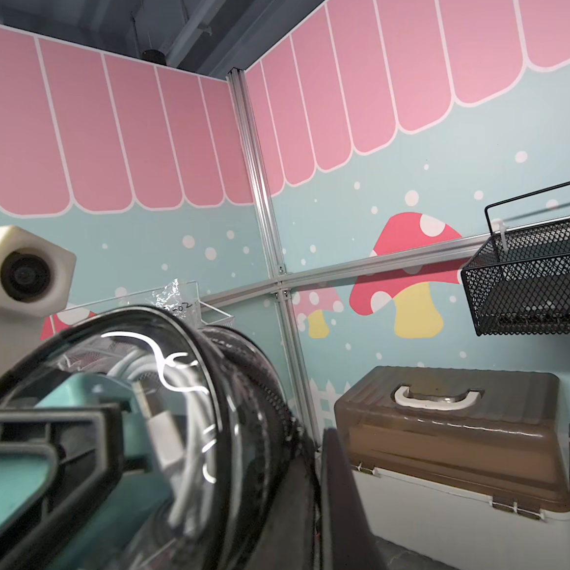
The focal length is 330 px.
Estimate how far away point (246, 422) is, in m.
0.084
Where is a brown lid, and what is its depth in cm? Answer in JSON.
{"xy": [465, 432], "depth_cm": 43.3}
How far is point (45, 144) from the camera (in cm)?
58.1
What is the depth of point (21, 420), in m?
0.081
